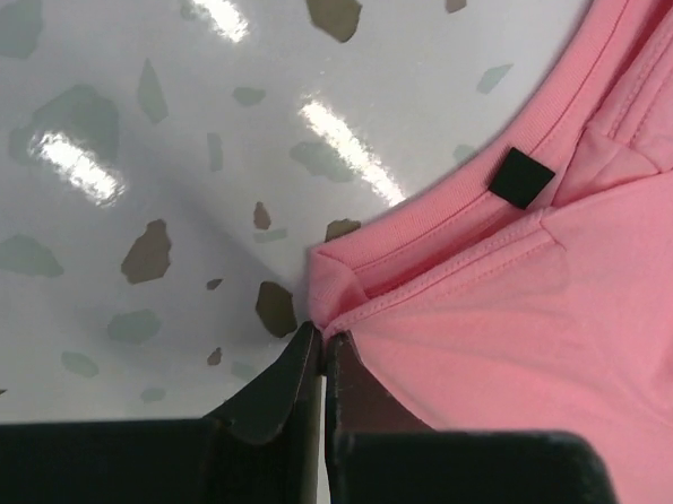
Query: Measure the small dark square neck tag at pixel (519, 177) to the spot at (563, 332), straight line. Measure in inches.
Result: Approx. 2.6 inches.
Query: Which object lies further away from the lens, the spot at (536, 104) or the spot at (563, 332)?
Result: The spot at (563, 332).
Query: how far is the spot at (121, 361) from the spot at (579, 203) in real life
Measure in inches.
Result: Approx. 6.3 inches.
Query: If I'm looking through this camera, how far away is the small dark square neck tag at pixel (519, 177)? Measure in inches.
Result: Approx. 5.8 inches.
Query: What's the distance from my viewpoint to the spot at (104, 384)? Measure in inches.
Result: Approx. 5.5 inches.
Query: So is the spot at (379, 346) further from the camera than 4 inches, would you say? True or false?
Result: True.
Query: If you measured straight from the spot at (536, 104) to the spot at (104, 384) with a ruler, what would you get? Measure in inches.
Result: Approx. 6.5 inches.
